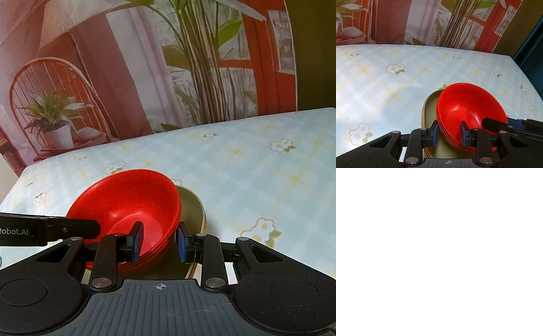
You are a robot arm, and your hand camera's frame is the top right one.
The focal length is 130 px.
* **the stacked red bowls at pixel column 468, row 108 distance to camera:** 19.6 centimeters
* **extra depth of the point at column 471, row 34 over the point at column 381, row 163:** 37.8 centimeters
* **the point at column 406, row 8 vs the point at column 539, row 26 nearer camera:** the point at column 406, row 8
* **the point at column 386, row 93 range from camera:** 22.3 centimeters
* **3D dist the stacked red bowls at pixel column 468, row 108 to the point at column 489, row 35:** 36.9 centimeters
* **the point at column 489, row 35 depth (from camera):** 44.2 centimeters
